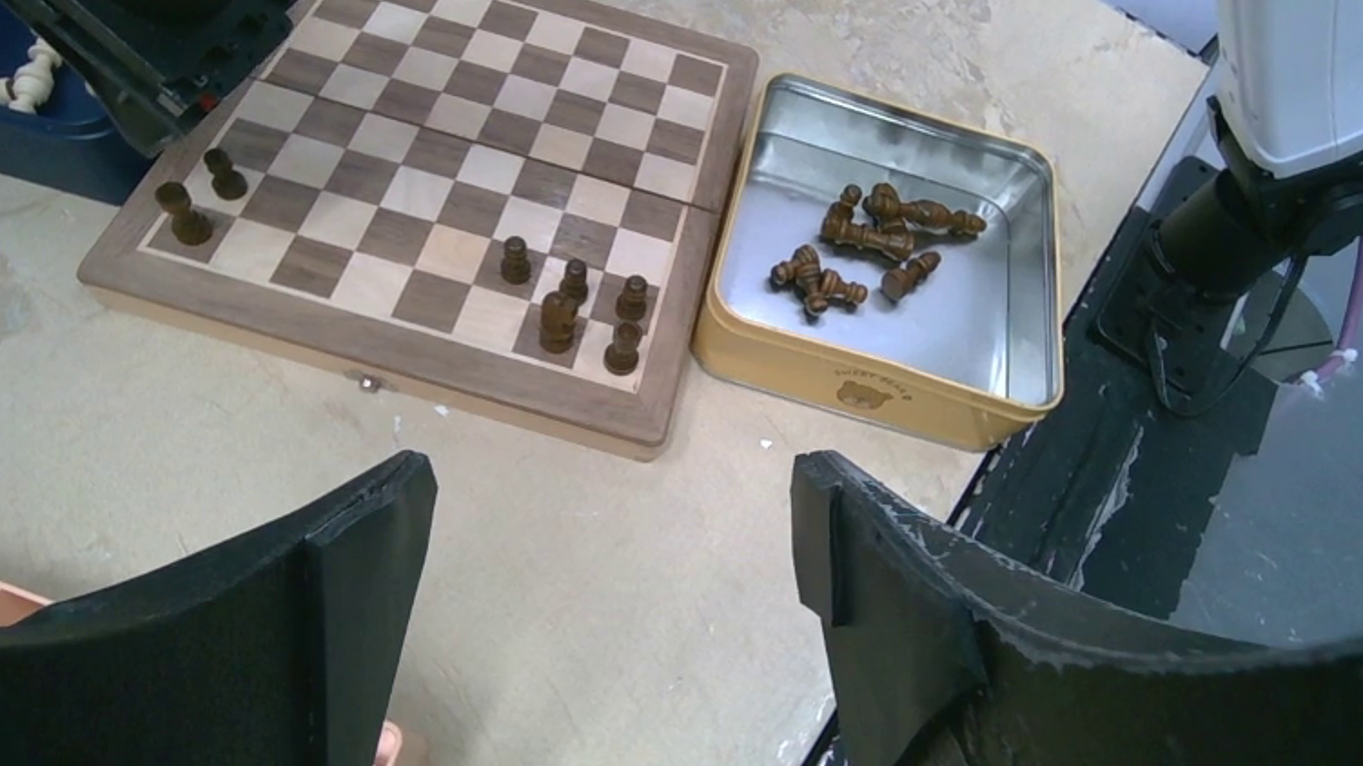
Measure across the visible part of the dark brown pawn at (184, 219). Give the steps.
True span ≈ 3.3 cm
Edge pixels: (159, 186), (202, 242)
Apparent span = √((202 - 159)² + (242 - 186)²) = 71 px
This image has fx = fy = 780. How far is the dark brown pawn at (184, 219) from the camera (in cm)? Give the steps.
Distance = focal length · true span / apparent span = 780 · 3.3 / 71 = 36.3 cm
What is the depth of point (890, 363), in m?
0.374
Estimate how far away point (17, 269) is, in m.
0.382
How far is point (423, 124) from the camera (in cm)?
43.7
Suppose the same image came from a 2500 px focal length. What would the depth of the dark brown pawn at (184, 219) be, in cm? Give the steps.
Distance = focal length · true span / apparent span = 2500 · 3.3 / 71 = 116.2 cm
